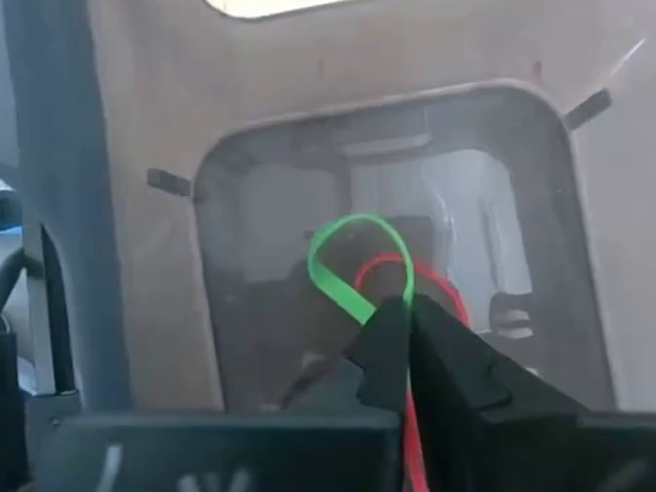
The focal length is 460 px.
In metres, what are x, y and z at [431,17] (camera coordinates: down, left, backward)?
(-0.071, -0.033, -0.142)

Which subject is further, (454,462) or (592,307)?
(592,307)

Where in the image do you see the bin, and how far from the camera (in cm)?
(475,206), 13.8 cm

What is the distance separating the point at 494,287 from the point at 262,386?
0.076m

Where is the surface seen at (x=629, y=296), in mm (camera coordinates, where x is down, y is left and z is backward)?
(15, -91, -133)

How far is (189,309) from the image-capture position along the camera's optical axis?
0.144 m

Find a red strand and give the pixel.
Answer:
(411, 418)

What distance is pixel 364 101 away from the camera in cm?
14.1

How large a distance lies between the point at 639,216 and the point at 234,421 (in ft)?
0.468

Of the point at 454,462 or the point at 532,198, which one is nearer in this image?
the point at 454,462

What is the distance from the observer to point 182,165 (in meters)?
0.146

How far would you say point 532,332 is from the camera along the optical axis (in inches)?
5.32

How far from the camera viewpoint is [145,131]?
0.144 metres

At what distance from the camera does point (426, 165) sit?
0.140 m

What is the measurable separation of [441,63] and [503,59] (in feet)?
0.062

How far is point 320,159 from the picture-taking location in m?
0.142

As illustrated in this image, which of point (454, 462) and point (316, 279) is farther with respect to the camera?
point (316, 279)

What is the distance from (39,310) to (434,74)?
145 millimetres

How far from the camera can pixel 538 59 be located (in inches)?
5.42
